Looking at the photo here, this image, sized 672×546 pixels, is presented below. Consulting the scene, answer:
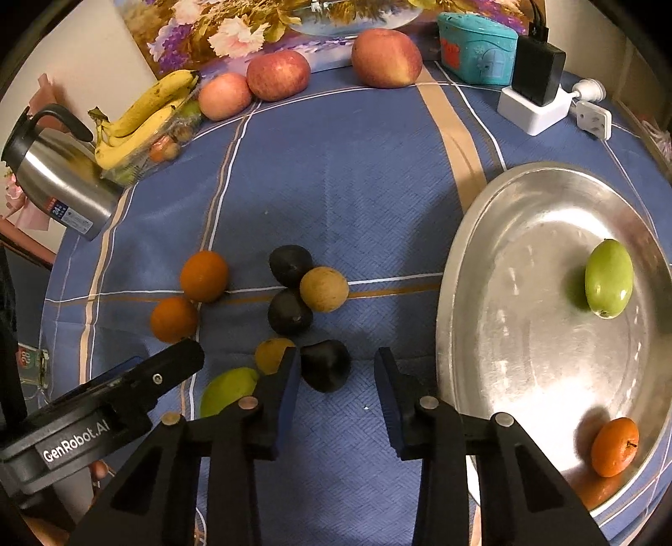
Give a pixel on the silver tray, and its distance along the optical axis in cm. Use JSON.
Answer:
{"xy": [462, 261], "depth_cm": 11.1}

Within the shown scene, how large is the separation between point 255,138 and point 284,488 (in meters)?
0.301

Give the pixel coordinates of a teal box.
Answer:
(477, 46)

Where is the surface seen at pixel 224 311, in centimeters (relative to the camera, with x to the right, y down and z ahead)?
(-7.8, 1.6, 16.9)

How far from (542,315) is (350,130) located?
0.206 m

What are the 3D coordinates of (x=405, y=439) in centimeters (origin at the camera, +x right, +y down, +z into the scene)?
(2.1, 4.5, 6.5)

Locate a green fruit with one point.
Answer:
[608, 278]

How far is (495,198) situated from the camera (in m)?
0.118

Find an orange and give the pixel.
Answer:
(614,446)

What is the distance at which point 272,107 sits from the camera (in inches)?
9.55

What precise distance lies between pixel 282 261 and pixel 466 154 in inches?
6.13

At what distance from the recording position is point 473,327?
0.123 metres

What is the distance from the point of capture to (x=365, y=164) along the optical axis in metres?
0.178

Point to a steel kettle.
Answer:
[55, 177]

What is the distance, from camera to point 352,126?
197 mm

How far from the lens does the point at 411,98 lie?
195 mm

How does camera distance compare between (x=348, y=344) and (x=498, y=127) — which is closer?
(x=348, y=344)

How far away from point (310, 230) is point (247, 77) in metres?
0.245

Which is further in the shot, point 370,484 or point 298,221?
point 298,221

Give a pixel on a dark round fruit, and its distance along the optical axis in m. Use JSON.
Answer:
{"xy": [326, 364], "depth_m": 0.123}

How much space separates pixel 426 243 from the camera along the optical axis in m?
0.149

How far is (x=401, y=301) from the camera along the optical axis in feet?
0.469
